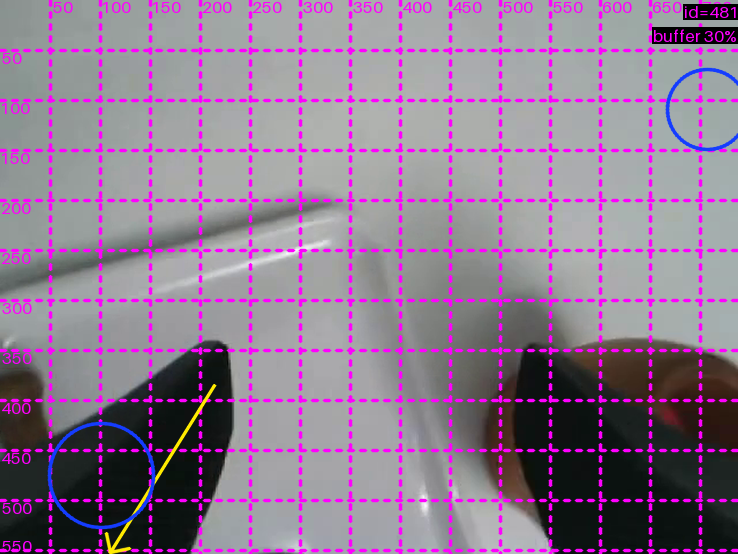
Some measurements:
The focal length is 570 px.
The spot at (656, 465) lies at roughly 72 mm from the camera.
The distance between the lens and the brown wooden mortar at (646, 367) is 238 mm.
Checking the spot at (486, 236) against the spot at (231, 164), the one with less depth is the spot at (231, 164).
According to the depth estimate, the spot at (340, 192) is 317 mm from the camera.
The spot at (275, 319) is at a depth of 290 mm.
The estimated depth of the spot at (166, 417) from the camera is 86 mm.
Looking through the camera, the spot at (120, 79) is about 285 mm away.
